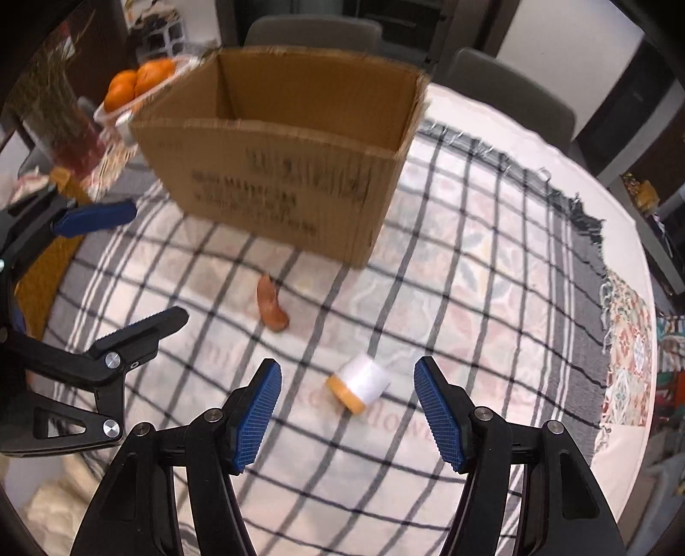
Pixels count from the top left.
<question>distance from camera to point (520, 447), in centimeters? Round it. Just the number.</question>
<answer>6</answer>
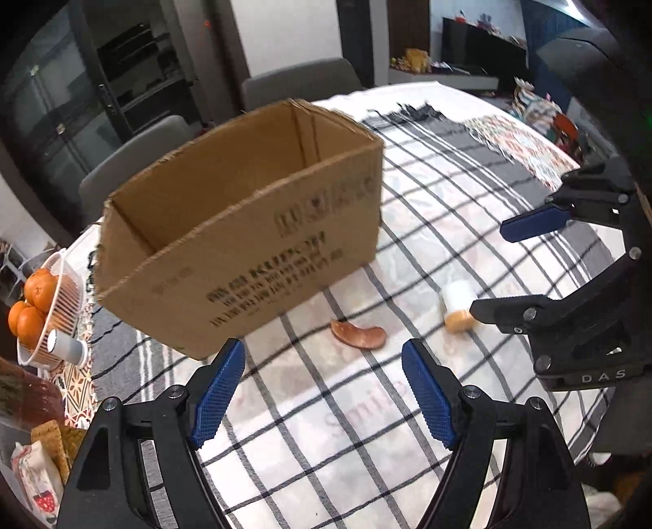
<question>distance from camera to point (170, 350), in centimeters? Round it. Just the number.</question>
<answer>25</answer>
